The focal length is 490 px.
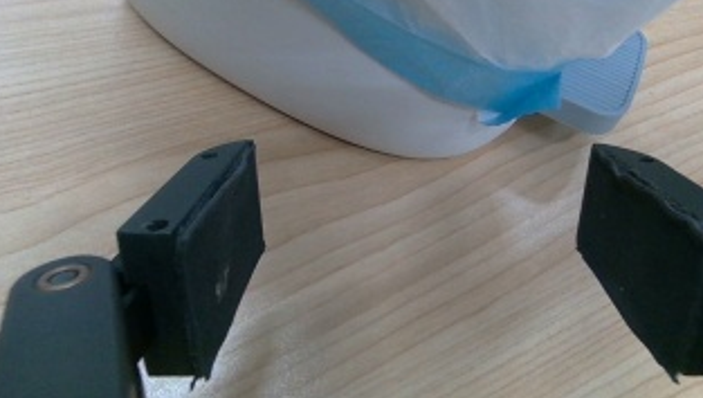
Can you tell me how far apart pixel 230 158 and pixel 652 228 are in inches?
3.12

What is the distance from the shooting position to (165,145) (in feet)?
0.532

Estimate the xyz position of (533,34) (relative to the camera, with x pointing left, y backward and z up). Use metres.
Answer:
(-0.040, -0.104, 0.036)

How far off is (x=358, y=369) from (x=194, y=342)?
65 mm

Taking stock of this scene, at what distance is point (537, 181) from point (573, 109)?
3.0cm

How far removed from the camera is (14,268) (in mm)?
133

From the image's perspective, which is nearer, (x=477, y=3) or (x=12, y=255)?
(x=477, y=3)

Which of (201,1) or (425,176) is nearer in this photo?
(201,1)

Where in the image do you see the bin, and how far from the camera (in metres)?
[286, 59], 0.150 metres

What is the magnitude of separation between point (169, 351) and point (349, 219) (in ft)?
0.280

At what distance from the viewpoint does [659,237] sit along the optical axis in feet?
0.260

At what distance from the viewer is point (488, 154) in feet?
0.604

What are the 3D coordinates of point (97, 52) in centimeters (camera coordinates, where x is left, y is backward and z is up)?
(9.0, -17.9, 5.2)

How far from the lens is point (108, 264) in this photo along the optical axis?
0.076 meters

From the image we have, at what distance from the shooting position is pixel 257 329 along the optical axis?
135 mm

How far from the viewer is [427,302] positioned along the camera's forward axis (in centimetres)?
14.6

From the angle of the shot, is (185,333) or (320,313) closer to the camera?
(185,333)

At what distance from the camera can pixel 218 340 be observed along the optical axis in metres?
0.088
